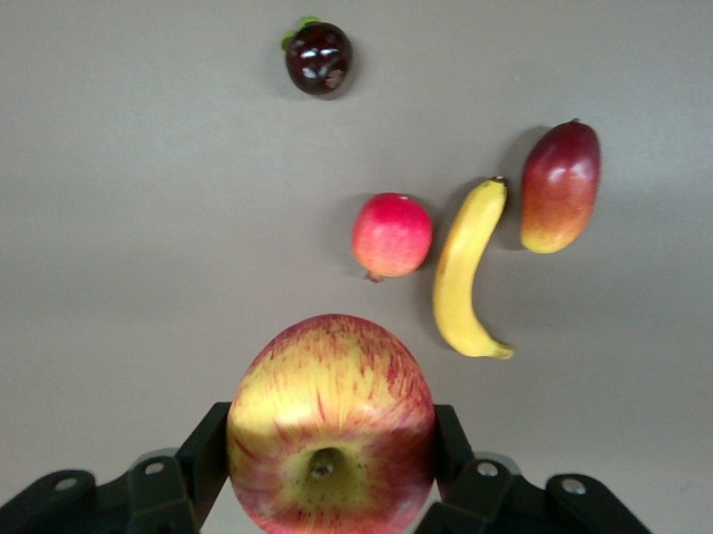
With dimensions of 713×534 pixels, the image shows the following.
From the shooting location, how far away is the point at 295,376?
0.132 metres

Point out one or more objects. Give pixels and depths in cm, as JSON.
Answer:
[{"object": "pinkish-red round fruit", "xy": [391, 236], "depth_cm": 38.3}, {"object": "elongated red-yellow fruit", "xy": [560, 187], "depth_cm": 38.2}, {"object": "apple", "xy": [330, 428], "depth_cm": 12.7}, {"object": "yellow banana", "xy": [469, 274], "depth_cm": 42.5}, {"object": "dark purple fruit", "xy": [319, 57], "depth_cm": 37.0}]

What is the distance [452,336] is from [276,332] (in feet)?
0.634

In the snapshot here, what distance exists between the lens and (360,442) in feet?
0.423

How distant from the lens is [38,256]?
475 millimetres

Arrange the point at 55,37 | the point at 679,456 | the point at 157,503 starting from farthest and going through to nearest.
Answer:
1. the point at 679,456
2. the point at 55,37
3. the point at 157,503

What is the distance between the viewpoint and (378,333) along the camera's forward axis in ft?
0.502

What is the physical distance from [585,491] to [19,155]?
1.855 feet

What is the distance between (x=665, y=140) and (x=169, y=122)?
0.494 meters

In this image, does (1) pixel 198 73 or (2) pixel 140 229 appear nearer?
(1) pixel 198 73

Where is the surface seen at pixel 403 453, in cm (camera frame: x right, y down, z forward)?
(1.3, 5.6, 13.2)

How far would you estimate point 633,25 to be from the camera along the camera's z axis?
1.306 ft

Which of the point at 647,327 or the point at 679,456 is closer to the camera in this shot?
the point at 647,327

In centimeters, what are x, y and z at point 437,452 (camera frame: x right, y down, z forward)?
(2.5, 5.8, 13.8)

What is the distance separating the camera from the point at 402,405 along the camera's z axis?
0.435ft

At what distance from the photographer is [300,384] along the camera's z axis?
0.130 m

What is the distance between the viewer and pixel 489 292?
465 mm

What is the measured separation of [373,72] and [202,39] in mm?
170
